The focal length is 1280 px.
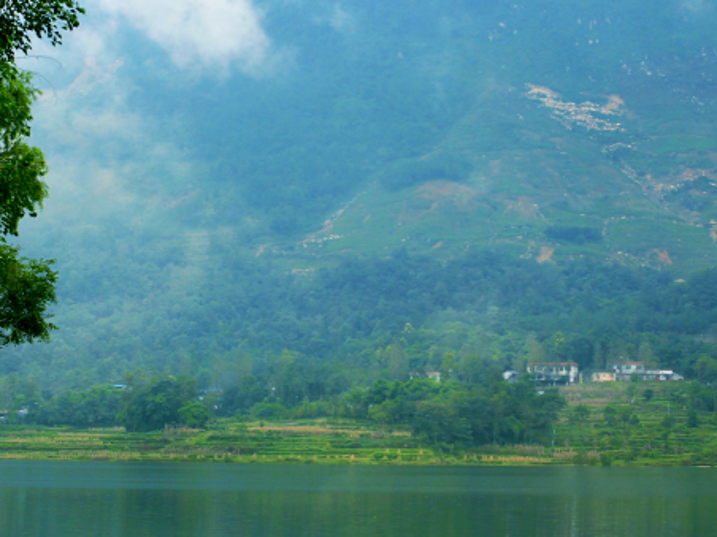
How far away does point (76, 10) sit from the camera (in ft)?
69.9

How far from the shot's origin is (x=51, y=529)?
6261 centimetres

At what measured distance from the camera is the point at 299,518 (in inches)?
2911

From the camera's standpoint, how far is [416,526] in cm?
6992

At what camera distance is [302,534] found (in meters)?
62.3
